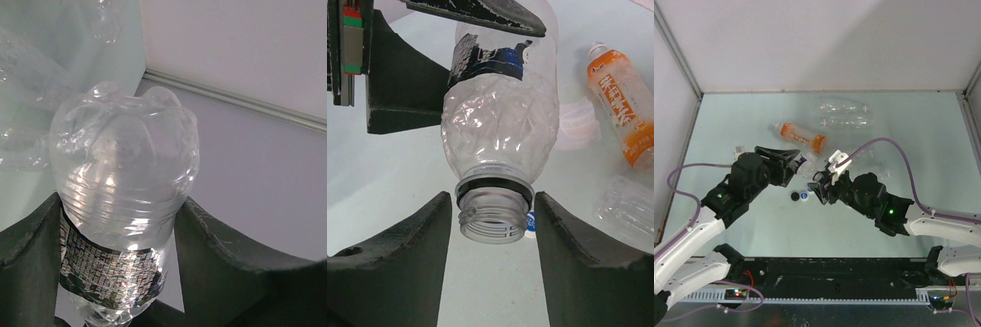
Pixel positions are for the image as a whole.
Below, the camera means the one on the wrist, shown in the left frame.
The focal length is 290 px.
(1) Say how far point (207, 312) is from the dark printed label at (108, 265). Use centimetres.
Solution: Roughly 5.3 centimetres.
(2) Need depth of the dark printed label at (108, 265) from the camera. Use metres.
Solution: Depth: 0.125 metres.
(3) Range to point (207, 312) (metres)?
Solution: The depth is 0.086 metres.
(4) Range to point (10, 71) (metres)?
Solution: Point (10, 71) sits about 0.343 metres away.
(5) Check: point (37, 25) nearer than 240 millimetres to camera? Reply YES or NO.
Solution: NO
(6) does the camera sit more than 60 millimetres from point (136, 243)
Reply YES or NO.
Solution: YES
